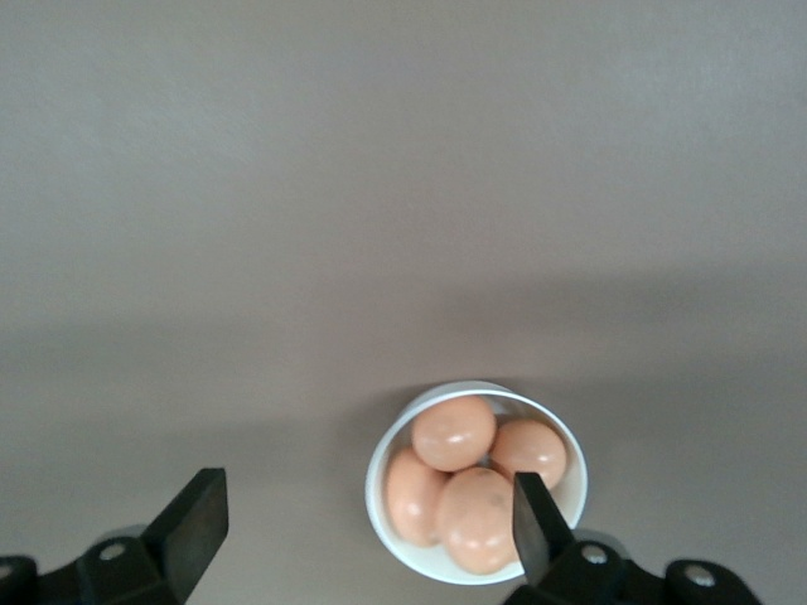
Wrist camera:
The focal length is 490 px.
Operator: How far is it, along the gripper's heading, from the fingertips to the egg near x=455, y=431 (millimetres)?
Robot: 86mm forward.
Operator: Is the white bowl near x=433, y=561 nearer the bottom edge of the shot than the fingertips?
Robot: Yes.
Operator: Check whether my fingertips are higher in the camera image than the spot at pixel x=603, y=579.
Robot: Yes.
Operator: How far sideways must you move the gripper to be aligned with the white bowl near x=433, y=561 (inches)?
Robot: 1in to the right to line up with the white bowl near x=433, y=561.
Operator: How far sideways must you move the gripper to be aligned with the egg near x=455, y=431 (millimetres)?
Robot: Looks like 37mm to the right.
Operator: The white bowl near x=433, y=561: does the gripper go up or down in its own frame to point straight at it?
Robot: In the gripper's frame, pointing straight at the white bowl near x=433, y=561 requires the gripper to move down.
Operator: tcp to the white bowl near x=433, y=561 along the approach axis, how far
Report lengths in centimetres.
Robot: I'd say 10cm.
